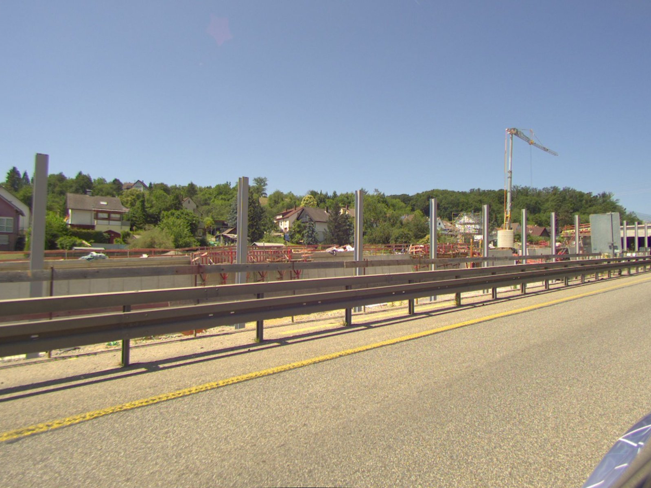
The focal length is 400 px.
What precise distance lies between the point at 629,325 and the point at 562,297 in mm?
3971

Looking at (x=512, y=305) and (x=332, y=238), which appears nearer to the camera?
(x=512, y=305)

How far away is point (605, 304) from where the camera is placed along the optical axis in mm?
10355

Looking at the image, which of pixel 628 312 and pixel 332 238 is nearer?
pixel 628 312

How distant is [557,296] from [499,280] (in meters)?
2.29

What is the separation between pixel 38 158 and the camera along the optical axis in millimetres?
8222

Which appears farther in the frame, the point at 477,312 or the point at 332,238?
the point at 332,238

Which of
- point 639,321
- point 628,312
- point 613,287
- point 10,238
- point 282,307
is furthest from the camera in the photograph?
point 10,238

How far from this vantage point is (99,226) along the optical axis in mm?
77102

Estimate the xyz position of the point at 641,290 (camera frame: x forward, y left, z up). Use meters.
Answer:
(13.60, -10.23, -1.45)

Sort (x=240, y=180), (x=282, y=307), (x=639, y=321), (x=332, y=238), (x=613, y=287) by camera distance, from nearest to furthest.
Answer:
1. (x=639, y=321)
2. (x=240, y=180)
3. (x=613, y=287)
4. (x=282, y=307)
5. (x=332, y=238)

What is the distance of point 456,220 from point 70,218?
247 ft

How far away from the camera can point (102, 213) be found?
77535mm

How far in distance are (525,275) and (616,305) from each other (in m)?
2.53

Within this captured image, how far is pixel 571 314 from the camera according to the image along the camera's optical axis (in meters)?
8.96

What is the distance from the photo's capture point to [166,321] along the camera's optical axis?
30.6 metres

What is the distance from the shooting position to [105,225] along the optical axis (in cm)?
7773

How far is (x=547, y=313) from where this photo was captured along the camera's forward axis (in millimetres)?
9055

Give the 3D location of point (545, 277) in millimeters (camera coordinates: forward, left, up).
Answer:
(13181, -6961, -1015)

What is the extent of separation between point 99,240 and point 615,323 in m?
73.2

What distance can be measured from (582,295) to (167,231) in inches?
2591

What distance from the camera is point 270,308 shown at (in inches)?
1453

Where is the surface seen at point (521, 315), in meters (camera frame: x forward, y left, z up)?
(8.81, -4.16, -1.46)
